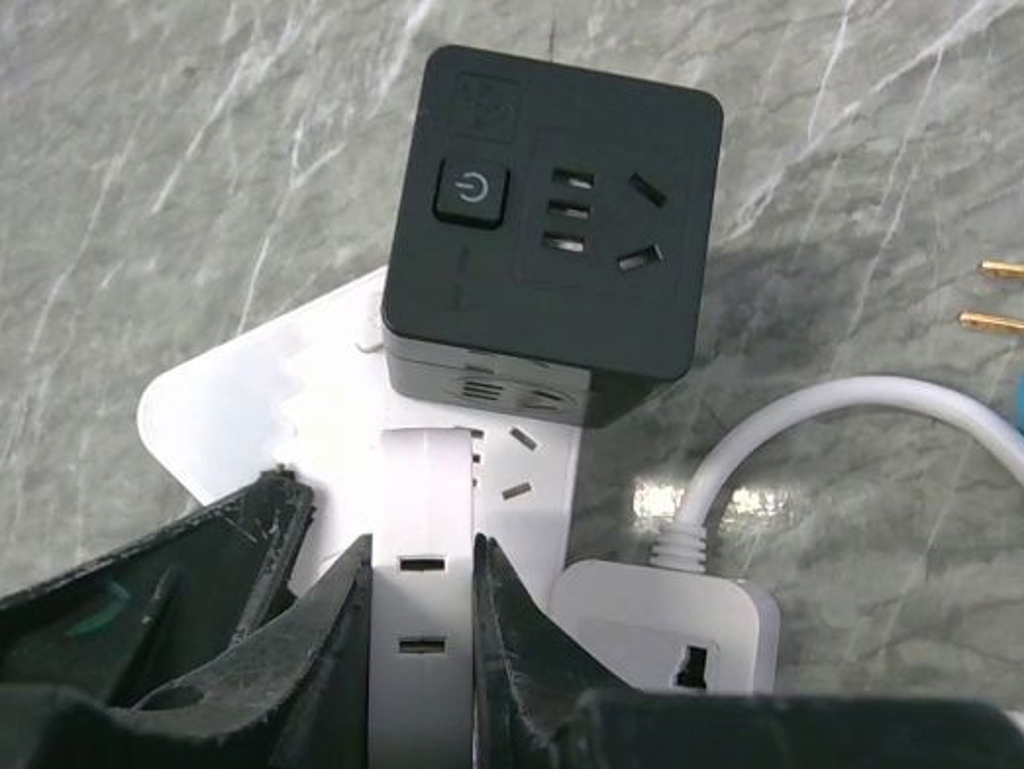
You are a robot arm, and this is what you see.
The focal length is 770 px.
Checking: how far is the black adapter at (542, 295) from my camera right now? Approximately 14.5 cm
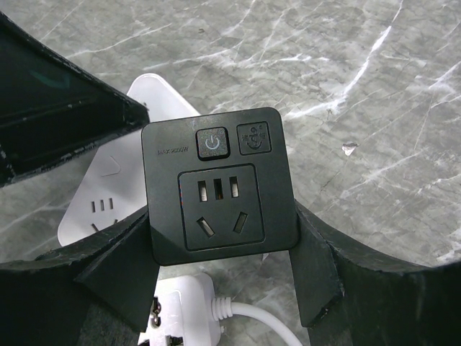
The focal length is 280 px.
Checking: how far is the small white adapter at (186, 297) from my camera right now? Approximately 16.9 cm
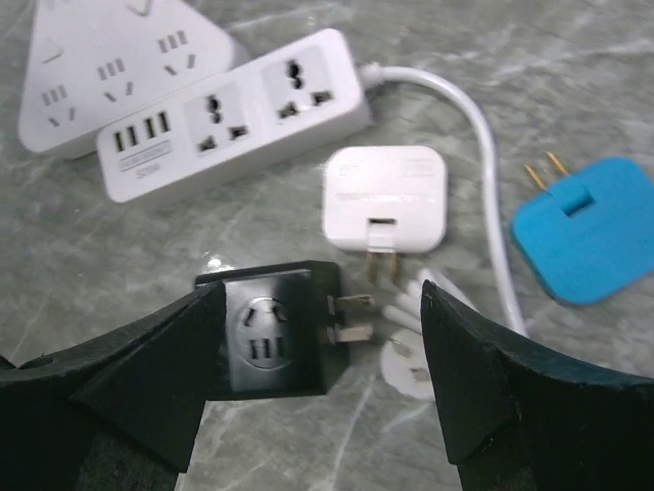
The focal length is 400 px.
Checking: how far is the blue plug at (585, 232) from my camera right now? Approximately 19.1 cm
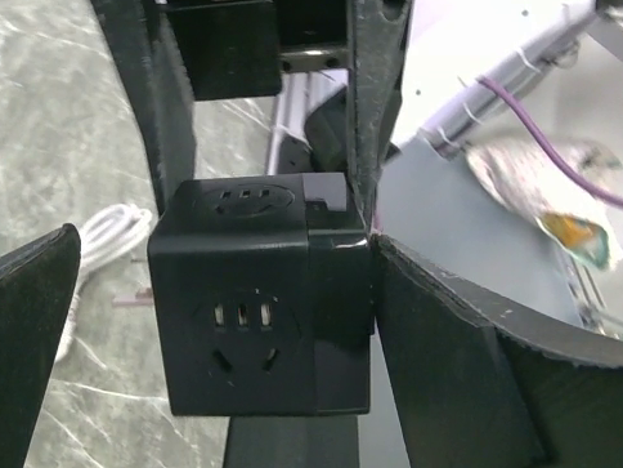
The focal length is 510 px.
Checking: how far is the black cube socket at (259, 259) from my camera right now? Approximately 13.2 cm
